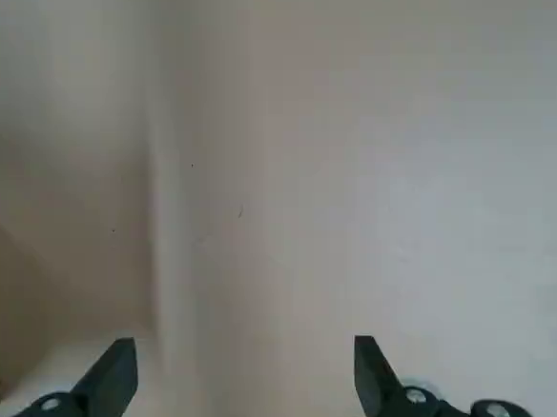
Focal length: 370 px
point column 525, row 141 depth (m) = 0.564
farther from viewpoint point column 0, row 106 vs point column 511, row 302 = point column 511, row 302
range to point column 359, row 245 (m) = 0.579
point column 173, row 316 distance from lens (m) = 0.582
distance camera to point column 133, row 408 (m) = 0.611
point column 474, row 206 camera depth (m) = 0.580
